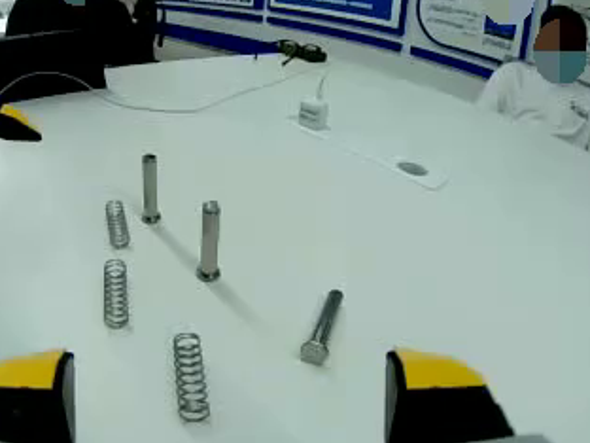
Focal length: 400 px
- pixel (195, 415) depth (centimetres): 18.3
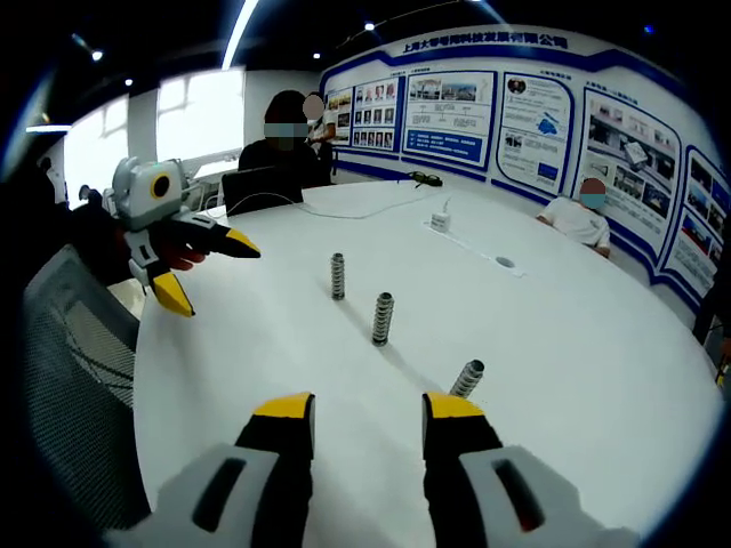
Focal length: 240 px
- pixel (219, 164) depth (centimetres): 223.7
